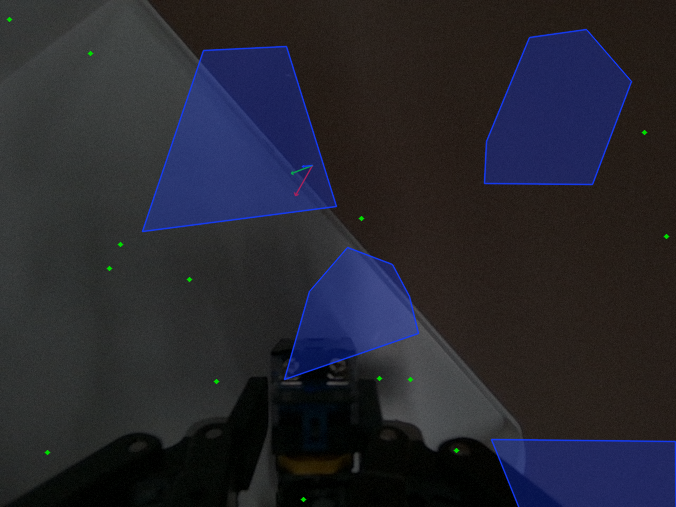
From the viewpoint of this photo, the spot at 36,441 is 16.2 centimetres away.
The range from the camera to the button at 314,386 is 13.0 centimetres.
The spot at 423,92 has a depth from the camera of 25.1 centimetres.
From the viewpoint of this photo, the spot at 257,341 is 17.0 centimetres away.
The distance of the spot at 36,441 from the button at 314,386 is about 12.2 centimetres.
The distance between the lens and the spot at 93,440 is 16.4 centimetres.
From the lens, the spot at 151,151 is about 17.0 centimetres away.
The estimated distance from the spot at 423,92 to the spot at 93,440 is 24.8 centimetres.
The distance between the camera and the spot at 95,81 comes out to 16.9 centimetres.
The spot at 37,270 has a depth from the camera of 16.5 centimetres.
